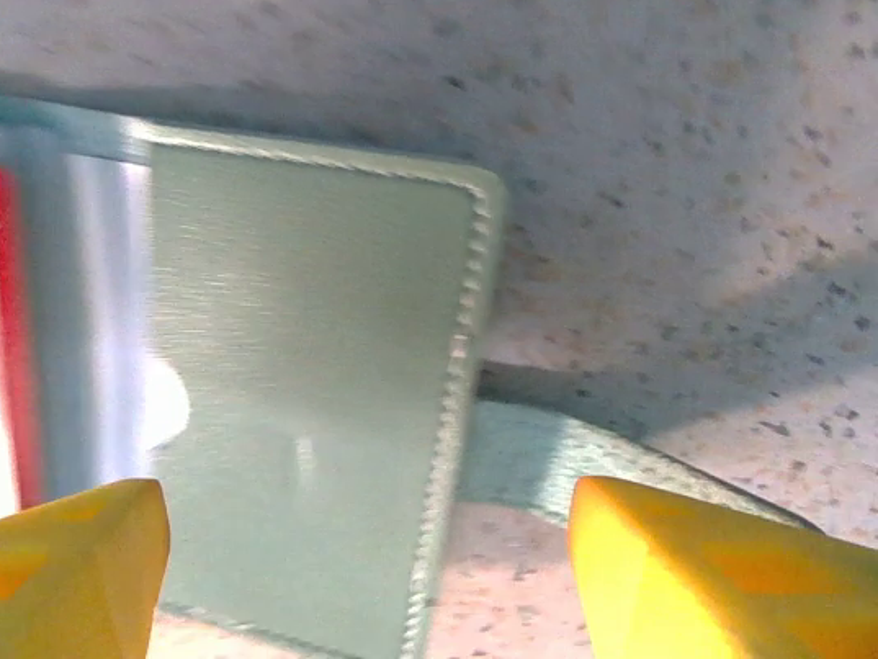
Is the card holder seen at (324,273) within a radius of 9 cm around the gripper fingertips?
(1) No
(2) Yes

2

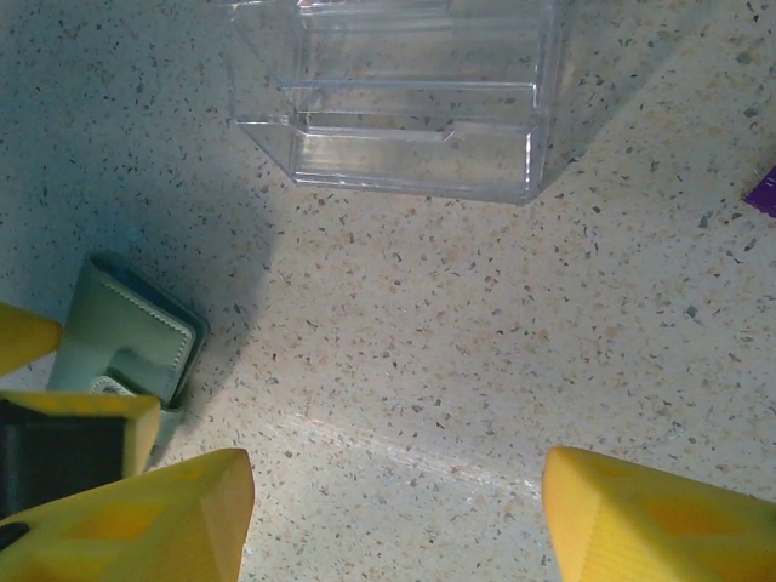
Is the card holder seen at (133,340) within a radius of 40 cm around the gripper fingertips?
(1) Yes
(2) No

1

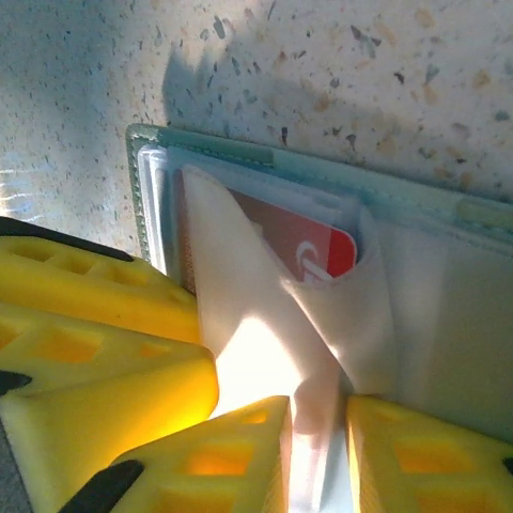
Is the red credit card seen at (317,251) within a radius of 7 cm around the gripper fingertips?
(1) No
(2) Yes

2

